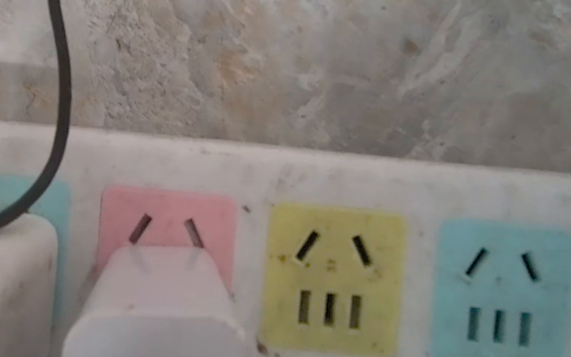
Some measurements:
[INFO] far object the small white plug located at column 155, row 350 vs the surface at column 509, row 111: The surface at column 509, row 111
[INFO] more distant: the surface at column 203, row 123 or the surface at column 68, row 168: The surface at column 203, row 123
[INFO] the surface at column 336, row 73 vs the white power strip located at column 394, row 180 nearer camera: The white power strip located at column 394, row 180
[INFO] lens-to-surface at column 399, row 241 distance: 0.137 m
